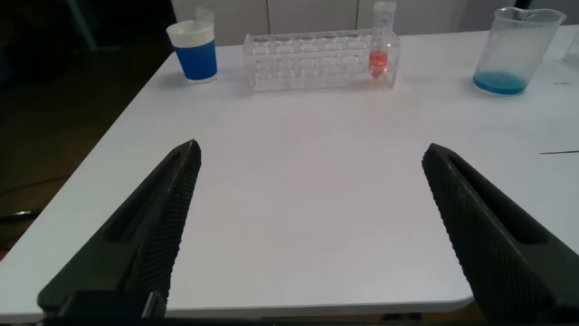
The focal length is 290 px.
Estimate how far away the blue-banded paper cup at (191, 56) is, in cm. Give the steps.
True span ≈ 10.6 cm
Endpoints: (189, 21), (194, 83)
Apparent span = √((194 - 189)² + (83 - 21)²) = 62 px
Depth = focal length · true span / apparent span = 290 · 10.6 / 62 = 49.6 cm
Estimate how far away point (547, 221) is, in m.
0.261
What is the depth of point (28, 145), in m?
1.787
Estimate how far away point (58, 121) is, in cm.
198.5
